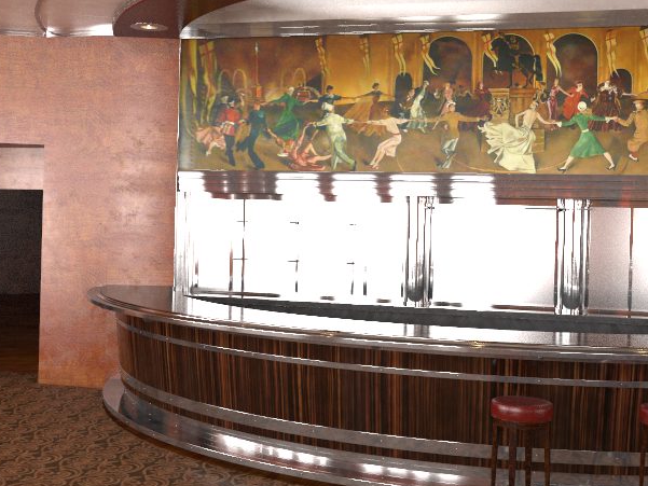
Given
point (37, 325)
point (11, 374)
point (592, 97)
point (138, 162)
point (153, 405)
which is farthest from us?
point (37, 325)

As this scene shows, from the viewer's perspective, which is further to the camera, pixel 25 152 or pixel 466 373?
pixel 25 152

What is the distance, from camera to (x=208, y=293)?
961 centimetres

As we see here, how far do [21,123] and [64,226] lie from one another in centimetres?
115

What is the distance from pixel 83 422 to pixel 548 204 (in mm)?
4615

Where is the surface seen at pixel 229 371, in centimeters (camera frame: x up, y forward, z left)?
(-92, 685, 68)

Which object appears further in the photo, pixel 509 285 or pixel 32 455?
pixel 509 285

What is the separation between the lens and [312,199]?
375 inches

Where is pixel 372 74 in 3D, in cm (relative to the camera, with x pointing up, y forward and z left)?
(161, 915, -46)

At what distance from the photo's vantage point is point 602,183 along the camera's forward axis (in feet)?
28.4

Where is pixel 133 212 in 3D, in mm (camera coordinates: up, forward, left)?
(304, 9538, 1921)

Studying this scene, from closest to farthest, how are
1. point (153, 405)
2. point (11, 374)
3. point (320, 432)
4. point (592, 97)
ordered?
point (320, 432) → point (153, 405) → point (592, 97) → point (11, 374)

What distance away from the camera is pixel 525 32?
881 cm

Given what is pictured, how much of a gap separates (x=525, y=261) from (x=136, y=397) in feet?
12.4

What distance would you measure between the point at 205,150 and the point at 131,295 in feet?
6.36

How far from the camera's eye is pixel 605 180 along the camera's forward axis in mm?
8636

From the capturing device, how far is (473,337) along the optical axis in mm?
6041

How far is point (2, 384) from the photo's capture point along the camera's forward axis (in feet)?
31.5

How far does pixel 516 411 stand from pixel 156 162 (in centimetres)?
528

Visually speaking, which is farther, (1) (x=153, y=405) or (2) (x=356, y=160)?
(2) (x=356, y=160)

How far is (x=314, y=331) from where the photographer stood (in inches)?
245

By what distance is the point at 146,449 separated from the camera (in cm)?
714

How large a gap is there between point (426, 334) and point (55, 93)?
5310mm
